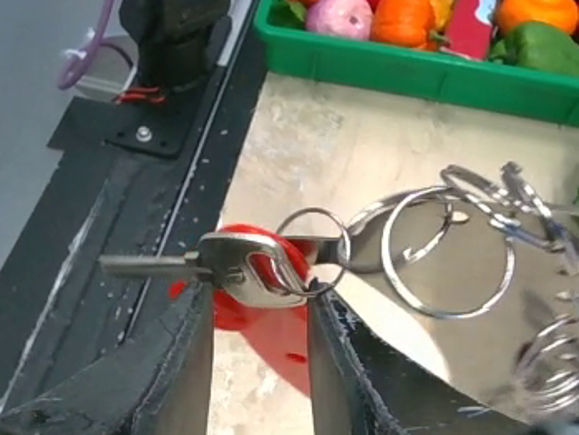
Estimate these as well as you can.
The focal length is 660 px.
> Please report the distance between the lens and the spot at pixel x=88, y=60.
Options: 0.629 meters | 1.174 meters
0.629 meters
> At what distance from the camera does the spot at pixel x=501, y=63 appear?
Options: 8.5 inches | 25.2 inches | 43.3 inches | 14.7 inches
25.2 inches
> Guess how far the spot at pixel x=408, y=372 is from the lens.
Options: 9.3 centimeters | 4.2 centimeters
9.3 centimeters
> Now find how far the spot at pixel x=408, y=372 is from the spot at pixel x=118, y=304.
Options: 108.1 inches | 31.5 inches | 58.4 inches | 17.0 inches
17.0 inches
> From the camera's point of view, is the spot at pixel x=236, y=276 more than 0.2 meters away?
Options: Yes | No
No
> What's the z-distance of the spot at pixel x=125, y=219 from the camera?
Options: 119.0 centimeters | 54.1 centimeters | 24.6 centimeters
54.1 centimeters
